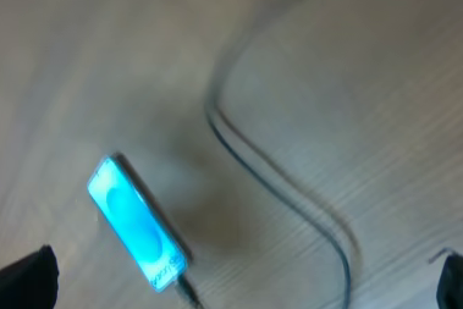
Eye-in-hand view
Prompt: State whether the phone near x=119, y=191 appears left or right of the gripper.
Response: left

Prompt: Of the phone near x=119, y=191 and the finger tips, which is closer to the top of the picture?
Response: the phone near x=119, y=191

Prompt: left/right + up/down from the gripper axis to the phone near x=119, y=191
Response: left 14.2 cm and down 16.9 cm

